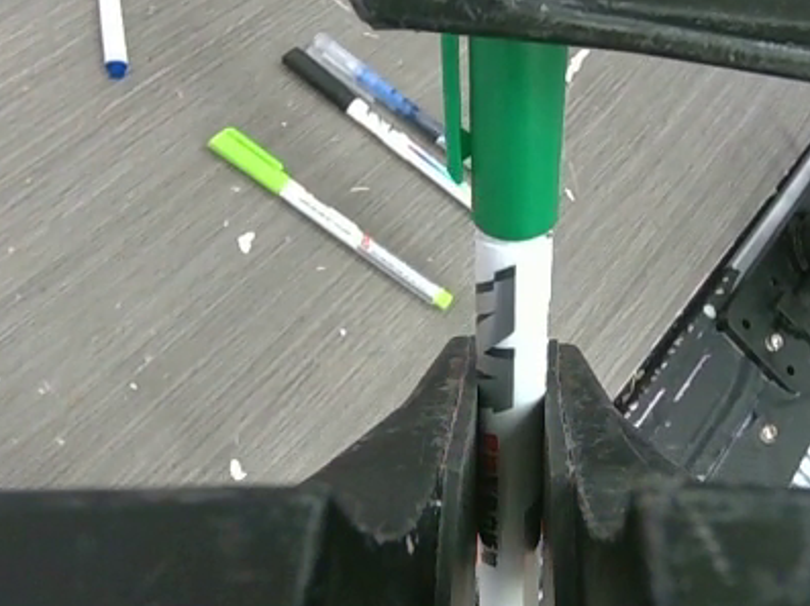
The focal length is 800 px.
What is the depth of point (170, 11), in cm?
40.4
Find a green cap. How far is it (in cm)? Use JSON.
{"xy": [227, 143], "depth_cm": 38.4}
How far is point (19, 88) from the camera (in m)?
0.362
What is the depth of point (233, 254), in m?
0.378
